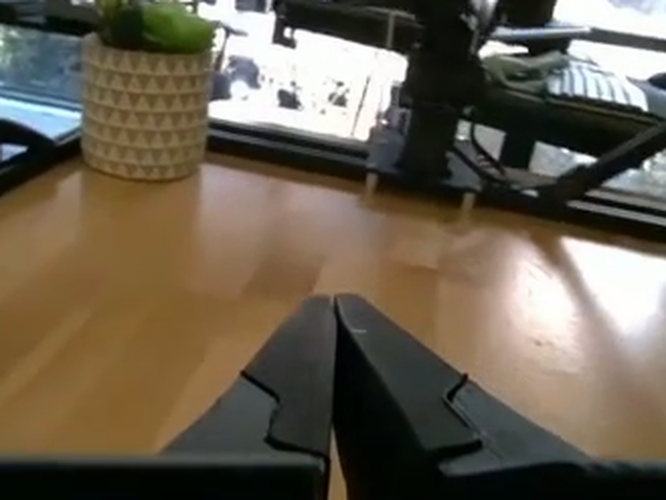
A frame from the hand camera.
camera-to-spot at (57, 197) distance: 56 cm
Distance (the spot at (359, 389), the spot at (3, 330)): 35 cm
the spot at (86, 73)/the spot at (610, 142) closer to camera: the spot at (86, 73)
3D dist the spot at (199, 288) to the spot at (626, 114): 74 cm
